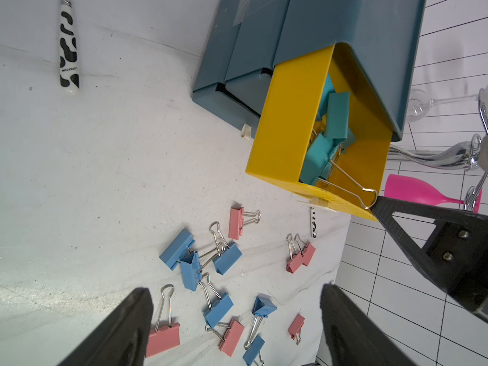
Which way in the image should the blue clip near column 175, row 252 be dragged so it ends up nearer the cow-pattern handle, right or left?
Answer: Left.
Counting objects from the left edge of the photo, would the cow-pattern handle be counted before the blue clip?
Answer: Yes.
